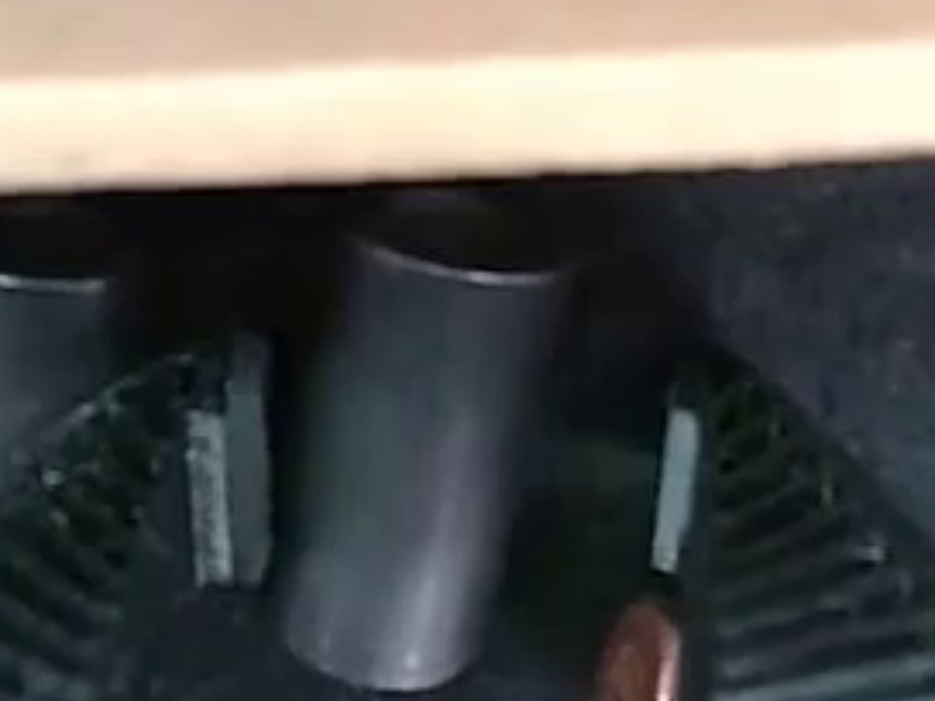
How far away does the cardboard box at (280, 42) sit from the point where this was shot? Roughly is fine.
I'd estimate 8 centimeters.
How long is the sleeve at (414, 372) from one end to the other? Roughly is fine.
4 centimeters or so.
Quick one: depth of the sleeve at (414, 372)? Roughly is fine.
It's about 12 centimeters away.
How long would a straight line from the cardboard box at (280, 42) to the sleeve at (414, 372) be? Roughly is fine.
Estimated: 4 centimeters.
